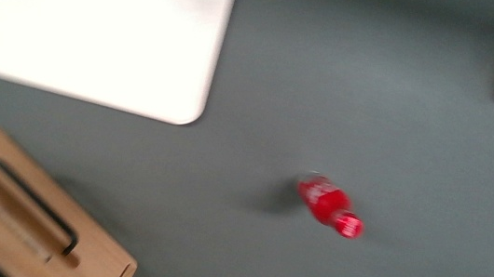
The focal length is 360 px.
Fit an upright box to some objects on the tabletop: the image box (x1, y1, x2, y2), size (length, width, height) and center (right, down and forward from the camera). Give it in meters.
red plastic bottle: [296, 173, 364, 239], [0.047, 0.042, 0.182], [0.109, 0.085, 0.516] m

